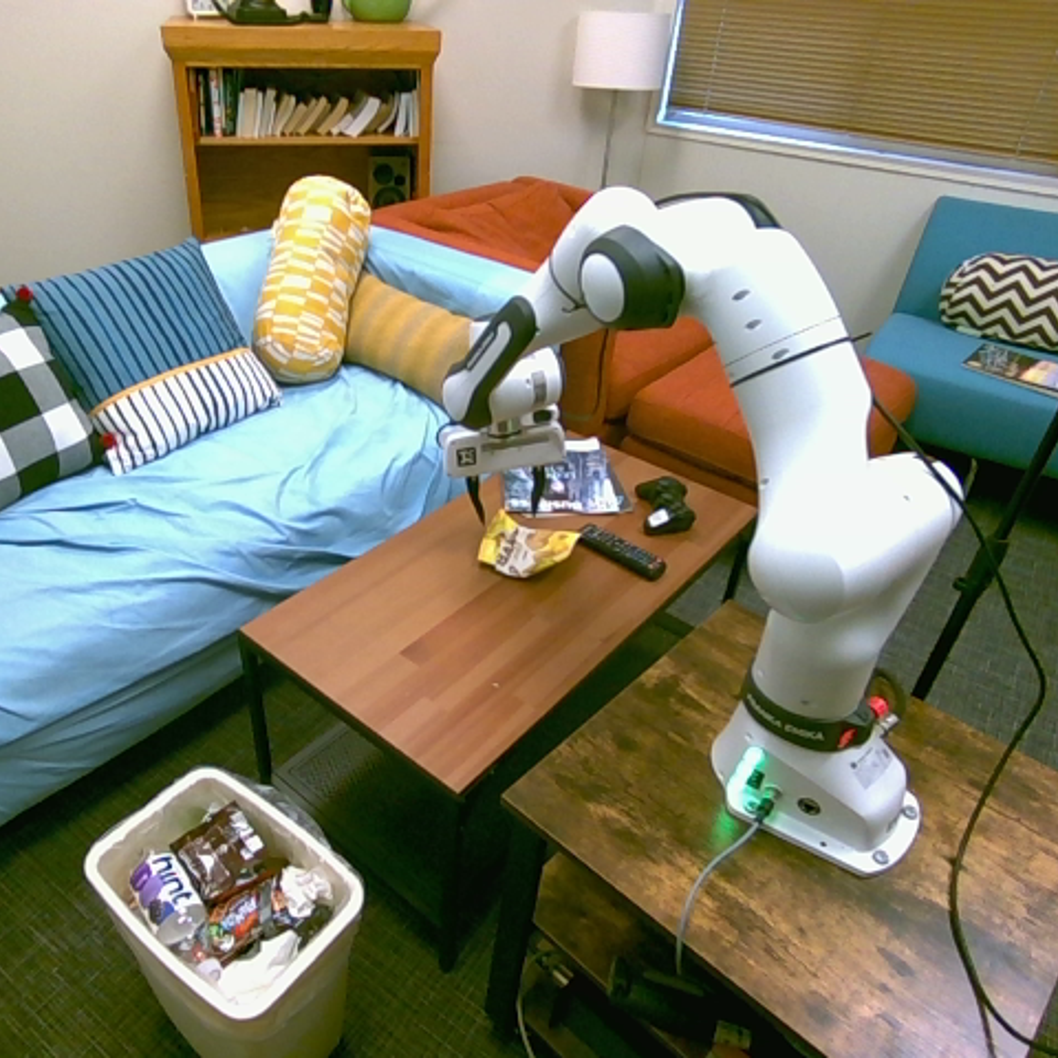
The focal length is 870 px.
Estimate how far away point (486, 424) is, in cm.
121.5
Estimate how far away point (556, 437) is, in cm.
138.7
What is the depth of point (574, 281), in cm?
99.9
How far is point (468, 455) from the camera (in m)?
1.390
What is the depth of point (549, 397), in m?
1.245
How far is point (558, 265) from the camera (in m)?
1.017
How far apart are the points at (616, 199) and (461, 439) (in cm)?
51.0
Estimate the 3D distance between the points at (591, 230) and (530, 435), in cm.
46.8
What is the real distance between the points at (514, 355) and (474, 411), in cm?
12.4
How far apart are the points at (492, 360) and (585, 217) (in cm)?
22.5
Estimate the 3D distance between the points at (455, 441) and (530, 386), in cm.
19.4
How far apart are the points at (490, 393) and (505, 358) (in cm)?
7.2
